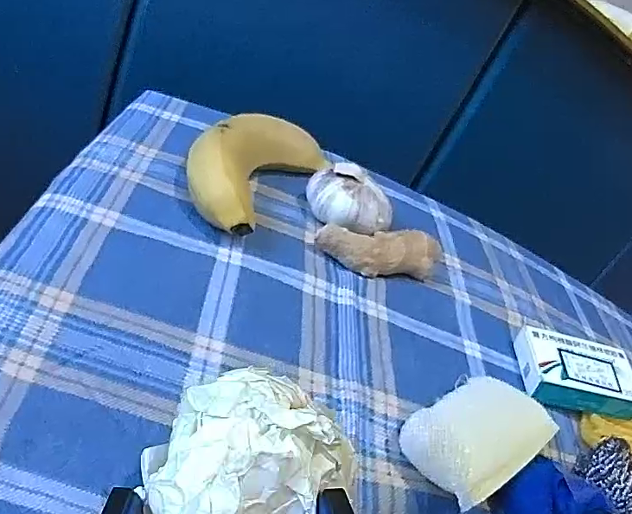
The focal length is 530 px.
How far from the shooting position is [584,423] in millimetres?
296

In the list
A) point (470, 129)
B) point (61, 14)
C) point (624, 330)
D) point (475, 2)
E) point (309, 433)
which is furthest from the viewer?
point (470, 129)

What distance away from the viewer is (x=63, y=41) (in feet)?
1.48

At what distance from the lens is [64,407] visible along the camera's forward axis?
6.51 inches

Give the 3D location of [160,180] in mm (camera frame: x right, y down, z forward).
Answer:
(-90, -47, 304)

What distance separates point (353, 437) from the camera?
0.21 meters

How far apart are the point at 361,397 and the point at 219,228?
120 mm

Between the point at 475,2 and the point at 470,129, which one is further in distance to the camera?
the point at 470,129

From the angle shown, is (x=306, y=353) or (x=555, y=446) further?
(x=555, y=446)

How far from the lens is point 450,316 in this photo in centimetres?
32.6

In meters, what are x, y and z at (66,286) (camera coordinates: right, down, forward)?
(-0.106, 0.010, 0.209)

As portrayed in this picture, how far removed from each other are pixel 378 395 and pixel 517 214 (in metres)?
0.59

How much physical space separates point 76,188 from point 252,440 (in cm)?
20.9

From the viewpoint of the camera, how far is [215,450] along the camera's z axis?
0.355ft

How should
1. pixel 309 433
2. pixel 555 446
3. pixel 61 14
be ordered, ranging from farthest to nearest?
pixel 61 14 > pixel 555 446 > pixel 309 433

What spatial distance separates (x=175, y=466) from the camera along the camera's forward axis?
108 mm

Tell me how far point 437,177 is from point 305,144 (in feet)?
1.14

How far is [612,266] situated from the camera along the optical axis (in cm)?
88.9

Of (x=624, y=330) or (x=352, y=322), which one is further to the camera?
(x=624, y=330)

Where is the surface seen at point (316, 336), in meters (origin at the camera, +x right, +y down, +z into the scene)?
(0.001, 0.038, 0.254)

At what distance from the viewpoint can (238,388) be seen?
0.12 m

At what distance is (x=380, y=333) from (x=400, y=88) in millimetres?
386

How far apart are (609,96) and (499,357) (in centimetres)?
52.7
